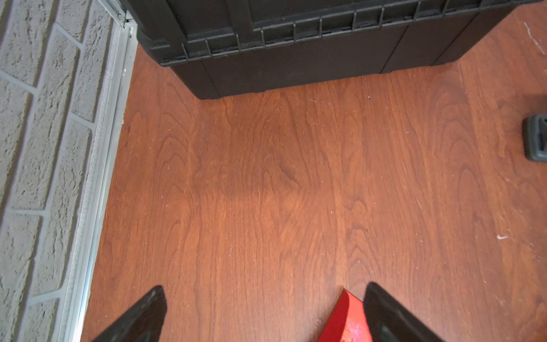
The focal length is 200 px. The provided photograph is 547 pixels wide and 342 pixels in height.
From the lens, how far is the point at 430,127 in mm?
290

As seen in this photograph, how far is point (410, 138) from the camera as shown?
28.9 cm

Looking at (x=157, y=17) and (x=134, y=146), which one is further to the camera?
(x=134, y=146)

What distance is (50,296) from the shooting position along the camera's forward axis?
0.285m

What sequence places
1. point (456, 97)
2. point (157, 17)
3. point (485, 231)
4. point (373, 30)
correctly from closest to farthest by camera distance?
point (157, 17) → point (373, 30) → point (485, 231) → point (456, 97)

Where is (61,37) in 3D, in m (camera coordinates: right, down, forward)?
(-0.314, -0.186, 0.294)

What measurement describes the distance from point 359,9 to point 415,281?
11.25 inches

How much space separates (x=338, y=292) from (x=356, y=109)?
23.7 centimetres

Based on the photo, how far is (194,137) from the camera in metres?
0.318

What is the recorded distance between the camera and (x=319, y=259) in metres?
0.259

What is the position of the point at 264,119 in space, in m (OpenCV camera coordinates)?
(-0.014, -0.073, 0.315)

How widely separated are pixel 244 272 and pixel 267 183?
0.116 metres

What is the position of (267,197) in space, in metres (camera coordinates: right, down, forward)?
(-0.009, 0.036, 0.285)

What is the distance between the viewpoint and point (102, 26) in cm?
35.9

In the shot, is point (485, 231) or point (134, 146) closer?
point (485, 231)

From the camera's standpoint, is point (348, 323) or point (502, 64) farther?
point (502, 64)

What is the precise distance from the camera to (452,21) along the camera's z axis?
224 millimetres

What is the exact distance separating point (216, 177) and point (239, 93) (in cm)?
13.0

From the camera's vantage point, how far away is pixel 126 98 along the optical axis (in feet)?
1.255

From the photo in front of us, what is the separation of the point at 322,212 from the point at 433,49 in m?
0.242

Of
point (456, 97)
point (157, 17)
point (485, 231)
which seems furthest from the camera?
point (456, 97)

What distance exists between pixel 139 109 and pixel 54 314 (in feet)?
1.061

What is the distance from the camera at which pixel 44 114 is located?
10.83 inches
